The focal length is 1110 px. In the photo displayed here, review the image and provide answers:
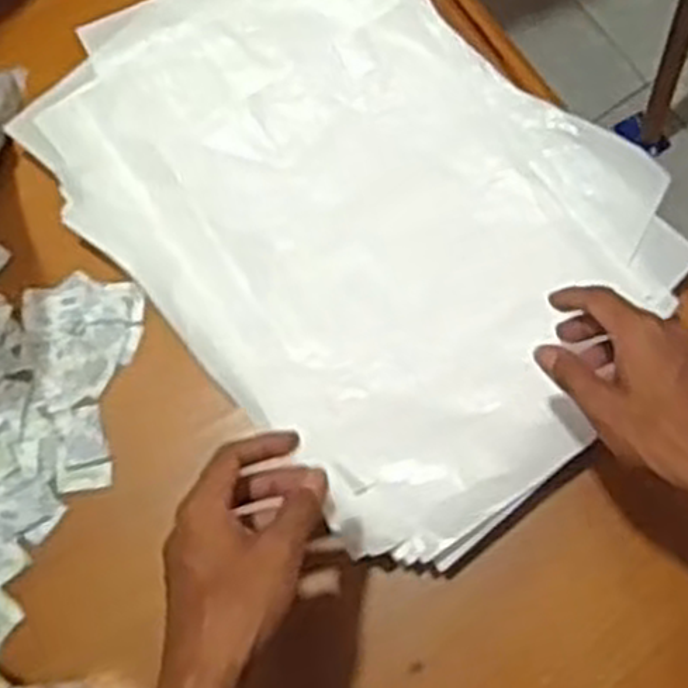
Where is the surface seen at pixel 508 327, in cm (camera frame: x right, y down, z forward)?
(11.1, -1.2, 73.9)

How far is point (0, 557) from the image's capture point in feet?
2.50

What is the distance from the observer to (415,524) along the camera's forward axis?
0.71 meters

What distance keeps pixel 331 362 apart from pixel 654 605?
10.21 inches

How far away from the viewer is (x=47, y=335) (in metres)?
0.79

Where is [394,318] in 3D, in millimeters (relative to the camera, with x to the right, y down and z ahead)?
(35, -19, 760)

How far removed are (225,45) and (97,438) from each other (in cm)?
29.0

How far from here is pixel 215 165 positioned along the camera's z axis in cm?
79.1

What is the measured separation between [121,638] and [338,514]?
159 millimetres

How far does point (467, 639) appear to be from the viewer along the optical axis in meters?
0.72

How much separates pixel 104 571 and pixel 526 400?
29.5cm

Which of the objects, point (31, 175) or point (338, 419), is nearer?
point (338, 419)

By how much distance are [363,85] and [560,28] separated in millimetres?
968

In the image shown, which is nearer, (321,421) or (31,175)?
(321,421)

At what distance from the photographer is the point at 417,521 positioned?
0.71 meters

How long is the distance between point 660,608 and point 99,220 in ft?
1.48

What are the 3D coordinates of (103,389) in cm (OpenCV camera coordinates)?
(-16.1, 2.7, 78.1)

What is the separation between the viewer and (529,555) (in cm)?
72.6

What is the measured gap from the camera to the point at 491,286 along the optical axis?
2.462ft

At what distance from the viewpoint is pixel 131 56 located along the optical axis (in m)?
0.80
